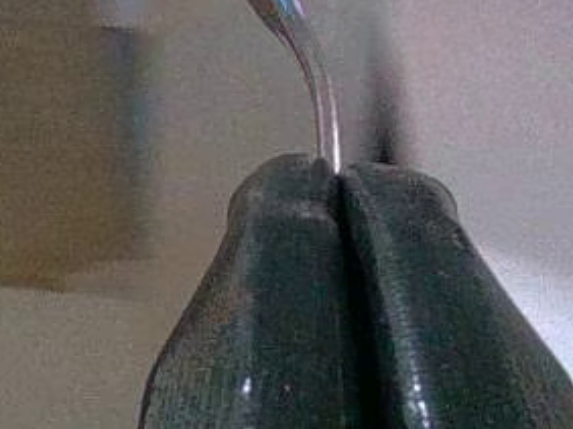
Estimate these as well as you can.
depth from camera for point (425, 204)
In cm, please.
8.2 centimetres
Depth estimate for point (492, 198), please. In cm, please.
31.6 centimetres
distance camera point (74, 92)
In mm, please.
313 millimetres
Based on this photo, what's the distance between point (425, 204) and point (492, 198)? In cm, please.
24.3 centimetres
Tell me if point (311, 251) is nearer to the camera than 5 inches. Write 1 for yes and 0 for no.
1
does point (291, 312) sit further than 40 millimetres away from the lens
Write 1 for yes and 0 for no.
1
